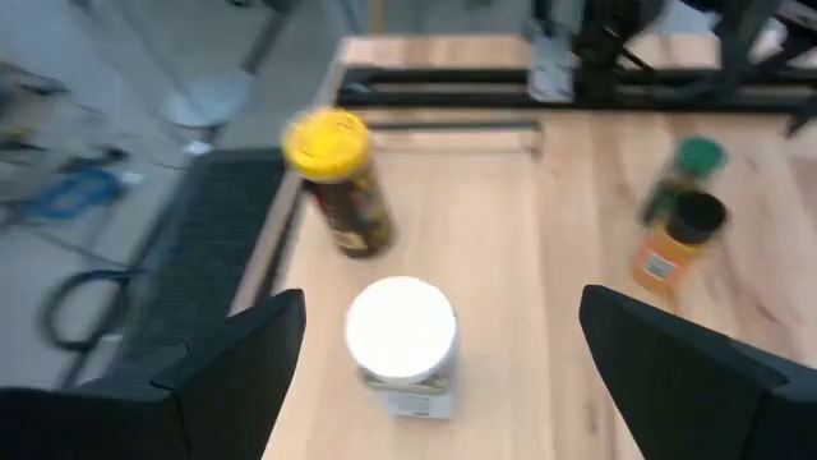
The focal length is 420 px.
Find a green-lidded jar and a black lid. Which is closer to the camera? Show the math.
Green-lidded jar: pixel (698, 159), depth ~ 38.4 cm
Black lid: pixel (696, 222), depth ~ 34.2 cm
Comparison: 34.2 < 38.4
Answer: black lid
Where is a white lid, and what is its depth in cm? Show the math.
Pixel: (401, 320)
Edge pixels: (352, 304), (448, 352)
Span in the image = sqrt((448 - 352)**2 + (352 - 304)**2) = 107 px
Real span ~ 4.7 cm
Depth = focal length * real span / span in the image = 420 * 4.7 / 107 = 18.4 cm
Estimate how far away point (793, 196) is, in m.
0.470
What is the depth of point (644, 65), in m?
0.577
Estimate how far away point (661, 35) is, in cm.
64.8
